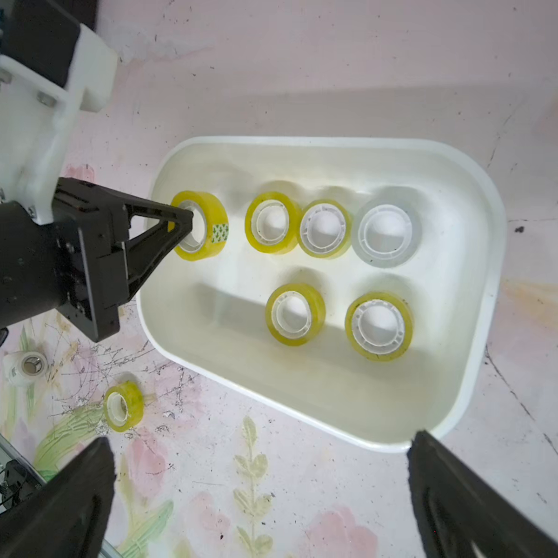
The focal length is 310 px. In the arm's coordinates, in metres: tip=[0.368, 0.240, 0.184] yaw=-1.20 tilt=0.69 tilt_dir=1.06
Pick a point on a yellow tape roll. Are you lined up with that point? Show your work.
Yellow tape roll: pixel (295, 308)
Going straight down, the gripper lands at: (358, 354)
Error right in the image ≈ -0.052 m
Error up in the image ≈ 0.031 m
Image right, in the arm's axes = (cos(yaw), sin(yaw)) = (cos(-1.20), sin(-1.20)) = (0.362, -0.932)
Image up, in the arm's axes = (-sin(yaw), cos(yaw)) = (0.932, 0.362)
Move = error right × image right + error up × image up = -0.052 × (0.362, -0.932) + 0.031 × (0.932, 0.362) = (0.010, 0.060) m
New position = tip + move = (0.368, 0.240) + (0.010, 0.060) = (0.378, 0.300) m
Distance to move = √(0.010² + 0.060²) = 0.061 m
Lined up (within 0.02 m)? 0.061 ≥ 0.02, so no
